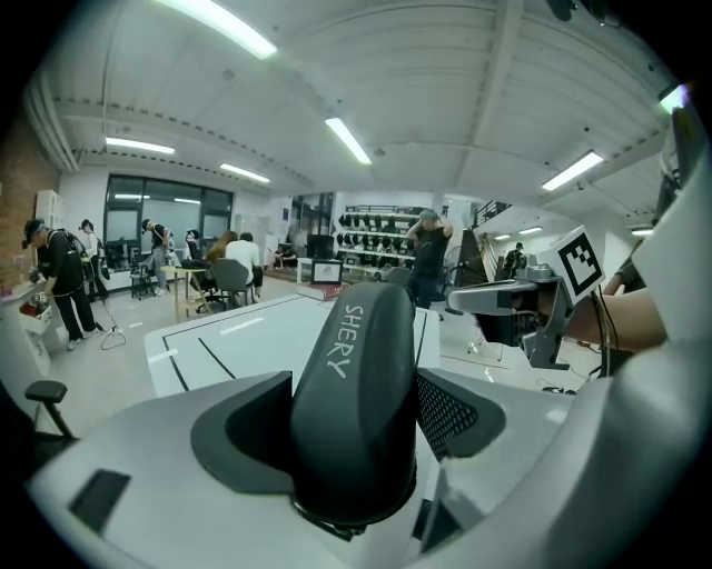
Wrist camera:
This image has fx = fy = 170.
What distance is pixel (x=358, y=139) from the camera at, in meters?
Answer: 2.21 m
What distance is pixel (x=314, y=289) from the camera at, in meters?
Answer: 0.69 m
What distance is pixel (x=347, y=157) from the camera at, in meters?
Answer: 2.83 m
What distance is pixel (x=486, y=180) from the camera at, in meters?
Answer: 2.59 m
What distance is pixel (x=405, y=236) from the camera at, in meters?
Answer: 3.19 m
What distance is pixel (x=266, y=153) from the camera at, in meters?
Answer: 2.68 m
